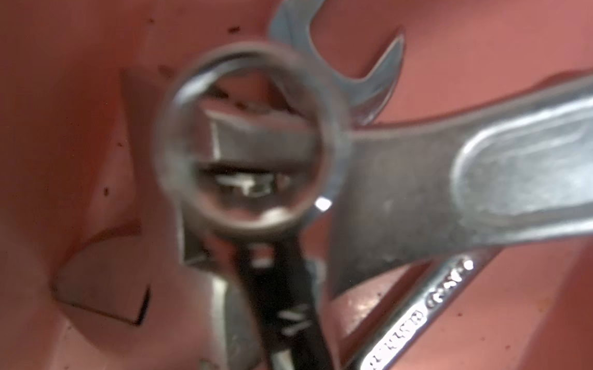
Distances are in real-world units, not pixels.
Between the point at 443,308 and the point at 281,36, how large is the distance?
8.3cm

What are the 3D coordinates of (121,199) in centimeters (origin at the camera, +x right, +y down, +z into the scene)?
(-4.4, 0.4, 9.2)

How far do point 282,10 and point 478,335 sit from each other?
0.345 feet

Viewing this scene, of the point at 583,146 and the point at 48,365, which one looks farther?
the point at 48,365

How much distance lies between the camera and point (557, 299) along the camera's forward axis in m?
0.103

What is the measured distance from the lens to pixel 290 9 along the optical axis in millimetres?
85

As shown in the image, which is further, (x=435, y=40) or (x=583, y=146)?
(x=435, y=40)

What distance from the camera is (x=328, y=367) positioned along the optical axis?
2.52 inches

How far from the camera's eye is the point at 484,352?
4.15 inches

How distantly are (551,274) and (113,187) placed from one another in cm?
12.8

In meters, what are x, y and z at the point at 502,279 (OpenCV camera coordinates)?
(0.064, 0.027, 0.101)

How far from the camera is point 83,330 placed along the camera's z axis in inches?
3.37

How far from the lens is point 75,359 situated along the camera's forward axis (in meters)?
0.100

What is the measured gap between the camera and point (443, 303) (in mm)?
97

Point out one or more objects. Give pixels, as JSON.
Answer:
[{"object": "slim wrench", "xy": [289, 319]}]

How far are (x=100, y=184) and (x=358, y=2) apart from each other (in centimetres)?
7.6

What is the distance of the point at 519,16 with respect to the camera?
0.284 feet
